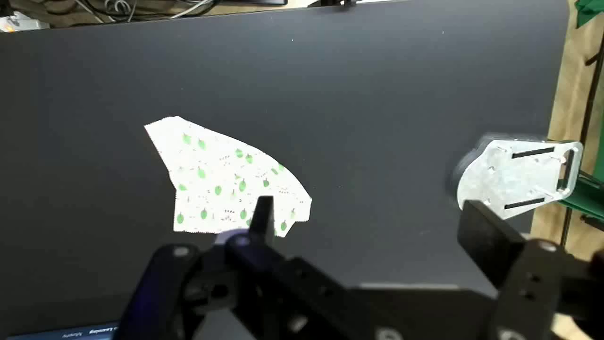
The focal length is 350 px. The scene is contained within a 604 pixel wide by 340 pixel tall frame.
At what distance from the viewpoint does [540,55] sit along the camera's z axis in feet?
2.116

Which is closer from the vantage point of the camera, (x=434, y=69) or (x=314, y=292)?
(x=314, y=292)

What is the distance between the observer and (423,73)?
0.605 metres

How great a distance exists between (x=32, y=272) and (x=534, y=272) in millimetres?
713

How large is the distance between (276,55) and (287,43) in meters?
0.026

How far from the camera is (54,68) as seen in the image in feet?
1.576

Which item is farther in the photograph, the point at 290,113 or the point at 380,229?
the point at 380,229

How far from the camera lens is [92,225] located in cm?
56.8

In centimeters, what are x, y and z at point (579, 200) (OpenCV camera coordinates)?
(107.6, 11.2, 135.5)

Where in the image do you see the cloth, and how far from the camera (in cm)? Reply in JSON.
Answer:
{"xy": [226, 179], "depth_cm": 58.8}

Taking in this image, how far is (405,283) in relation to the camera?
766 mm

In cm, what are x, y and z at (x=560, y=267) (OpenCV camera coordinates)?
(7.6, 2.9, 10.3)

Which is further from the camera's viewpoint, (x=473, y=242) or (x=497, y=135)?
(x=497, y=135)

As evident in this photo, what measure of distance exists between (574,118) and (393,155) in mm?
1411

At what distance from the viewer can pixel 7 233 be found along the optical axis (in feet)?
1.779

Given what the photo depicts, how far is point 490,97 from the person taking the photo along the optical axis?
0.651 meters

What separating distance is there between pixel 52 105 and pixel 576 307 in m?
0.605

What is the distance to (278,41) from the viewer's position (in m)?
0.533
